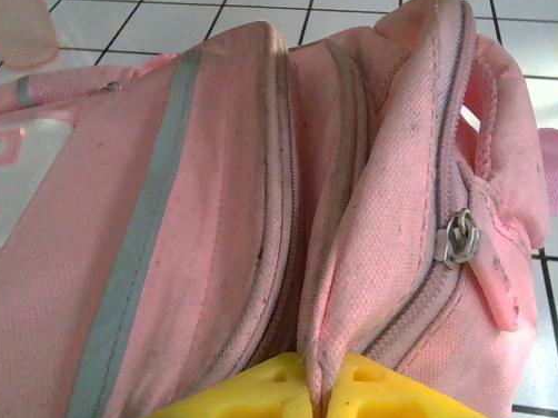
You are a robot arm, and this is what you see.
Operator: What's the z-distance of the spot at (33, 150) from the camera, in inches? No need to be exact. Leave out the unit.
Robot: 11
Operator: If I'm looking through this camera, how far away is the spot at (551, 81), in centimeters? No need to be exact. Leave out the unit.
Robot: 39
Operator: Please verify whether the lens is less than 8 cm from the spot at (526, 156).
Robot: no
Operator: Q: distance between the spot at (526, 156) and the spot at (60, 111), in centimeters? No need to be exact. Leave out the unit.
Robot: 28
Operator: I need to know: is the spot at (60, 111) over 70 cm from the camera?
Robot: no
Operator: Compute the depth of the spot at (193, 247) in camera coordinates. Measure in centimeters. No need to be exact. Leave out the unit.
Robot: 14
